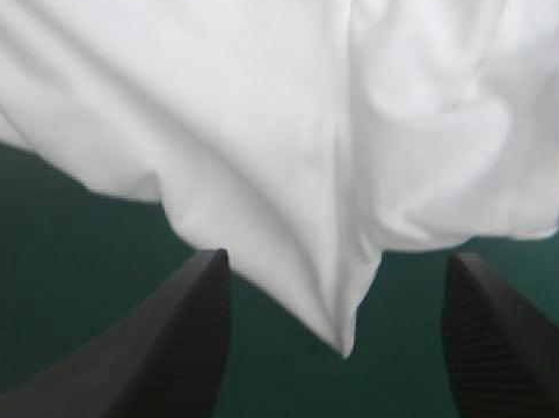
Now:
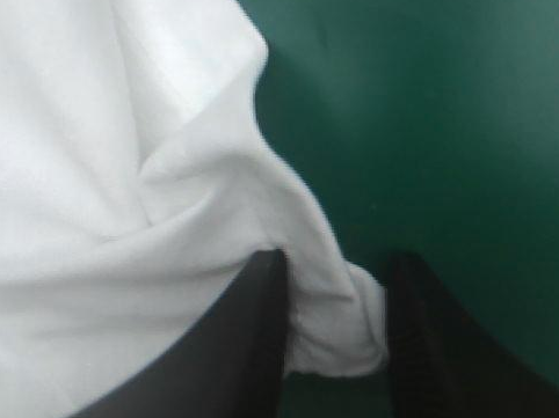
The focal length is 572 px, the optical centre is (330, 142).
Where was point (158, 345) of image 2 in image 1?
[428, 172]
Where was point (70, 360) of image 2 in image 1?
[372, 164]
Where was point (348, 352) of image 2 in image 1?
[534, 210]
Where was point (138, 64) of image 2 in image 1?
[496, 18]
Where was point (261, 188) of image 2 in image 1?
[532, 105]
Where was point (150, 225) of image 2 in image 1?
[461, 103]
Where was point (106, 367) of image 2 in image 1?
[389, 175]
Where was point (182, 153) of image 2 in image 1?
[503, 71]
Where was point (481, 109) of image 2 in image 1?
out of view
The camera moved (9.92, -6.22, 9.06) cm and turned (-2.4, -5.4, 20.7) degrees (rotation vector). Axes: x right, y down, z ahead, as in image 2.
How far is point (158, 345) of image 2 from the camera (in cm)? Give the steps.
Same point in image 1: (428, 172)
Lens distortion: small
Without the rotation = (428, 172) rotated by (2.4, 5.4, -20.7) degrees = (483, 102)
Parallax in x = 483 − 158 = 325 px
Pixels from centre = 483 − 330 = 153 px
Depth = (focal length × move right − pixels from centre × move ahead) / parallax = (572 × 9.92 − 153 × 9.06) / 325 = (5674.24 − 1386.18) / 325 = 4288.06 / 325 = 13.2 cm
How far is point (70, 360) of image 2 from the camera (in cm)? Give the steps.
Same point in image 1: (372, 164)
Lens distortion: small
Without the rotation = (372, 164) rotated by (2.4, 5.4, -20.7) degrees = (426, 114)
Parallax in x = 426 − 70 = 356 px
Pixels from centre = 426 − 330 = 96 px
Depth = (focal length × move right − pixels from centre × move ahead) / parallax = (572 × 9.92 − 96 × 9.06) / 356 = (5674.24 − 869.76) / 356 = 4804.48 / 356 = 13.5 cm
